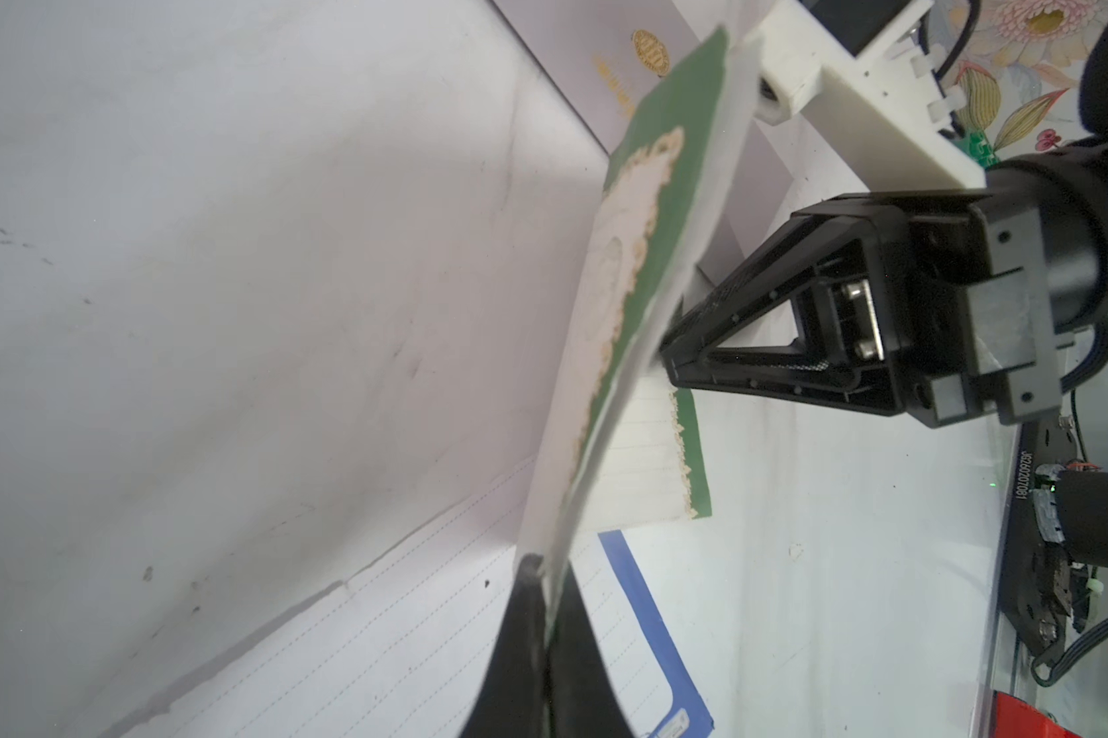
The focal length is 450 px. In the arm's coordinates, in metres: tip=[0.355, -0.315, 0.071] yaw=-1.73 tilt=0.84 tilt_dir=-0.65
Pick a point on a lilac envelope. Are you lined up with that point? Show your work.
Lilac envelope: pixel (579, 20)
Going straight down, the gripper lands at: (466, 536)
Gap right in the picture ≈ 0.044 m
Gap up in the picture ≈ 0.211 m
Picture right, in the arm's axes = (cos(yaw), sin(yaw)) = (cos(-1.73), sin(-1.73)) = (-0.159, -0.987)
Picture up, in the arm's axes = (-sin(yaw), cos(yaw)) = (0.987, -0.159)
Move = gap right × picture right + gap up × picture up = 0.044 × (-0.159, -0.987) + 0.211 × (0.987, -0.159) = (0.201, -0.077) m
Target = tip + move = (0.355, -0.315) + (0.201, -0.077) = (0.556, -0.392) m
Length of the move = √(0.201² + (-0.077)²) = 0.215 m
Lined up (within 0.02 m)? 0.215 ≥ 0.02, so no
